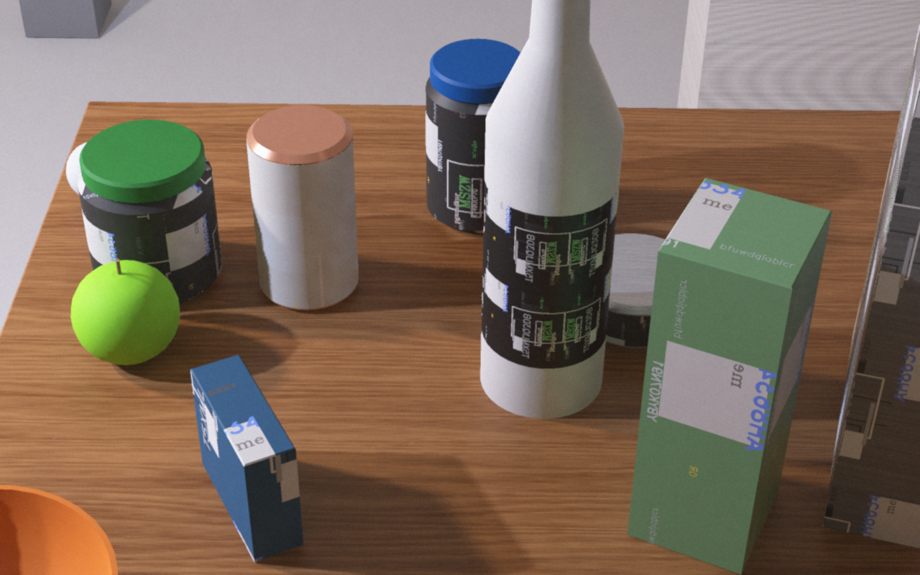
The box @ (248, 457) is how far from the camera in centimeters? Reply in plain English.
The range from the camera to the box @ (248, 457) is 79.8 cm.
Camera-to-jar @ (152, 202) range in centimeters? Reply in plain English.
The camera is separated from the jar @ (152, 202) by 96.1 cm.
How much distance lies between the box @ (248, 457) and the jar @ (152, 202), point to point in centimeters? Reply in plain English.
As the crow flies, the box @ (248, 457) to the jar @ (152, 202) is 23.1 cm.
